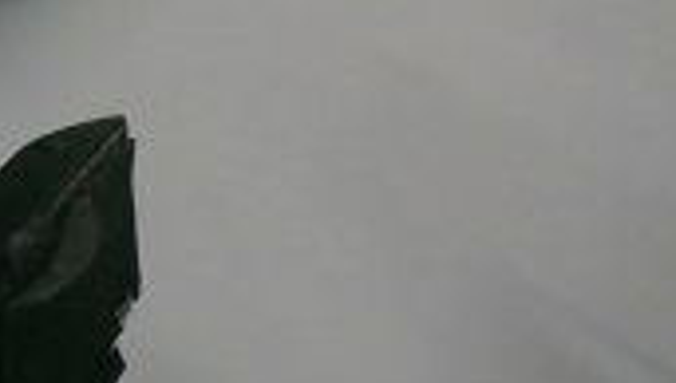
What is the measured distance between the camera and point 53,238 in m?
0.079

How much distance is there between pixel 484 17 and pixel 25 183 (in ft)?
0.446

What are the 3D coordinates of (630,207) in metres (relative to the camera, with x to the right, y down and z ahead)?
(0.057, 0.003, 0.167)

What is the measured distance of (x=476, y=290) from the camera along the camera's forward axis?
172 mm

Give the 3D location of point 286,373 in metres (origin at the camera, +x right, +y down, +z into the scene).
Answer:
(-0.010, 0.037, 0.180)

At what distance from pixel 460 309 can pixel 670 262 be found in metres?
0.041

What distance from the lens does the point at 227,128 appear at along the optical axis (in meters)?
0.211

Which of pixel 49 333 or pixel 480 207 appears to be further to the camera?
pixel 480 207

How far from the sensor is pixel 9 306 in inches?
2.75

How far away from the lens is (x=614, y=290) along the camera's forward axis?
0.162 m

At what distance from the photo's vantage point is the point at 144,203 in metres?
0.212

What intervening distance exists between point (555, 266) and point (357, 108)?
0.197 feet

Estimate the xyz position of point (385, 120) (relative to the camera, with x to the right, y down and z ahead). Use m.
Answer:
(0.011, -0.016, 0.196)

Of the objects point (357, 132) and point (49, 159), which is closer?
point (49, 159)

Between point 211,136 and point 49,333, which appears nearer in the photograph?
point 49,333

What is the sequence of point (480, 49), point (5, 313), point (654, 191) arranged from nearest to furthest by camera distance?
point (5, 313) → point (654, 191) → point (480, 49)

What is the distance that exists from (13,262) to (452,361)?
0.365 ft

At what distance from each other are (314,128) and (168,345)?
5.9 centimetres

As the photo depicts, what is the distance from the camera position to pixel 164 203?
209 millimetres

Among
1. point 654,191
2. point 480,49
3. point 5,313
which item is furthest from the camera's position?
point 480,49

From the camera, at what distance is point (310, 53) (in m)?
0.211

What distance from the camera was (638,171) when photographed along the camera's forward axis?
16.9cm

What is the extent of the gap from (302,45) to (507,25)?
0.052 m
